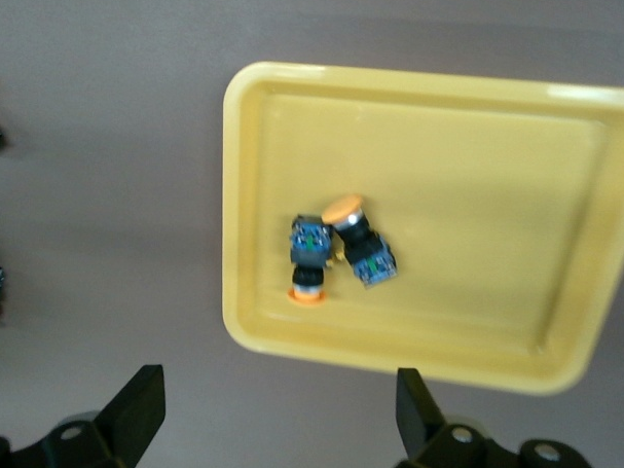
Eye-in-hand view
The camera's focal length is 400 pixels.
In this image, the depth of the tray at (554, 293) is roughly 36.2 centimetres.
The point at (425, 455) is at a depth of 9.7 centimetres.
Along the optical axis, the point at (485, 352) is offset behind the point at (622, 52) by 9.2 centimetres.
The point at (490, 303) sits 37.4 centimetres from the camera.
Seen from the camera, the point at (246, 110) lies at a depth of 32.8 centimetres.
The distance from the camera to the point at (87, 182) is 39.4 centimetres.
